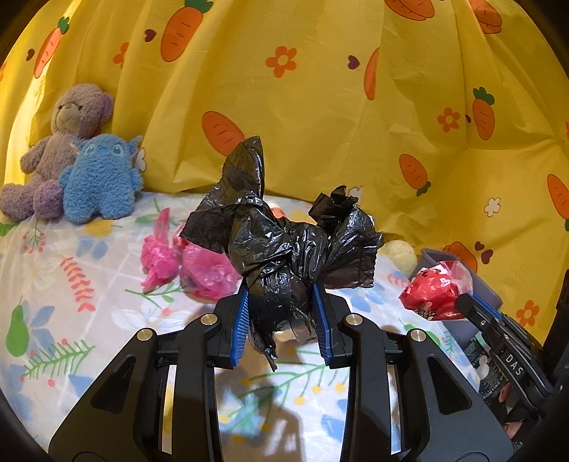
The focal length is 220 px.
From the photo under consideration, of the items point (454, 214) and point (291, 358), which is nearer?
point (291, 358)

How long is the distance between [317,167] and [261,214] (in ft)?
1.332

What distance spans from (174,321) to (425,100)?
755 millimetres

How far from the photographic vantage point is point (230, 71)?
38.7 cm

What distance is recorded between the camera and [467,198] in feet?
1.674

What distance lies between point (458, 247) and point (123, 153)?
3.098ft

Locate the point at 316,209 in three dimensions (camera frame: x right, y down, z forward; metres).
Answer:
(0.023, -0.011, 0.138)

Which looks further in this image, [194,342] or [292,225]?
[292,225]

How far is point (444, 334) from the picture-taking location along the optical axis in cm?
27.3

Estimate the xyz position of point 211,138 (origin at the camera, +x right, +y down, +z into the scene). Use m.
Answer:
(-0.166, -0.208, 0.466)

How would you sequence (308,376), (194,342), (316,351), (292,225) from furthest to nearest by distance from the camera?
1. (316,351)
2. (308,376)
3. (292,225)
4. (194,342)

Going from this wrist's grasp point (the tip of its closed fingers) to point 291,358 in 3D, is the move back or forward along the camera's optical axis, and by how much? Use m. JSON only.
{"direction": "forward", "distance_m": 0.085}

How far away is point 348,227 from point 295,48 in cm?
46.1

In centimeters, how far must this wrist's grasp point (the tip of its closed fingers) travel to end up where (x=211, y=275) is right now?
14.0

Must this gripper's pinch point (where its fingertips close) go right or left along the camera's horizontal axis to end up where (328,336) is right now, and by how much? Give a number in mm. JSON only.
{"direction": "right", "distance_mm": 17}

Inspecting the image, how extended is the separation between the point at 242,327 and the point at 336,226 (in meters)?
0.079

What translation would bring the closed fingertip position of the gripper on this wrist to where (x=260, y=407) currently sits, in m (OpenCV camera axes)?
(-0.020, 0.140, 0.023)

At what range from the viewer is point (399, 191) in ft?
1.983

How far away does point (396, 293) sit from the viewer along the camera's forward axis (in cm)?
36.2

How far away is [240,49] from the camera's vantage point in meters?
0.361

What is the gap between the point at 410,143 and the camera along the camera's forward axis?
0.526 metres

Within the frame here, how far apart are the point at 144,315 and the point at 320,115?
466 millimetres

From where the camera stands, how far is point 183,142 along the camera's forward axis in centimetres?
39.0

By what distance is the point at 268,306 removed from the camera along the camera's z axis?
9.9 centimetres

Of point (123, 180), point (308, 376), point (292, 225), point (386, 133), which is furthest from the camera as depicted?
point (386, 133)

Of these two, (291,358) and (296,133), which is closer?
(291,358)

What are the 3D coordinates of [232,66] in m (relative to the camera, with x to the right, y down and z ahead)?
(-0.111, -0.360, 0.380)
